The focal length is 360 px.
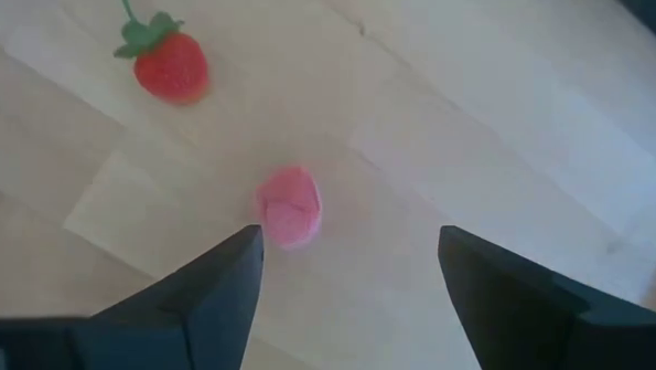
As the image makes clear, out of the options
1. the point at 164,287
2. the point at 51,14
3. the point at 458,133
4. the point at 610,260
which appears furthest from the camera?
the point at 610,260

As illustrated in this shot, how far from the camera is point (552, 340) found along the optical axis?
0.206 feet

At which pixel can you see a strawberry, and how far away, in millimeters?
(172, 63), 142 millimeters

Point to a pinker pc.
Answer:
(289, 205)

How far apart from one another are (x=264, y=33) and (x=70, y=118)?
0.09 m

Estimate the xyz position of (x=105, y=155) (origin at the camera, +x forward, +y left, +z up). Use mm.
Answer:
(144, 91, 12)

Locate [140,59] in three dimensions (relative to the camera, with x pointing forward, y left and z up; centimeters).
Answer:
(13.9, 7.4, 5.0)

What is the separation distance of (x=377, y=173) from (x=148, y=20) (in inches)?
4.68

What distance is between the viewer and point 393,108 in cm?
17.1

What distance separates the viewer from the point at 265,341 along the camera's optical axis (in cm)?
16.1

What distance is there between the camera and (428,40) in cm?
17.4

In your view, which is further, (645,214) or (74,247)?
(645,214)

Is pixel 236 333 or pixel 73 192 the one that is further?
pixel 73 192

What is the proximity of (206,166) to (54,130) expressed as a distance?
6.0cm

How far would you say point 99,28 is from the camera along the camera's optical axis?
0.468ft

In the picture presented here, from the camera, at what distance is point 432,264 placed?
0.585 feet

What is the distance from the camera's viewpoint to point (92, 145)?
5.63 inches

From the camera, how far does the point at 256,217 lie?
0.520 ft

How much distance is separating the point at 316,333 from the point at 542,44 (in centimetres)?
18.6
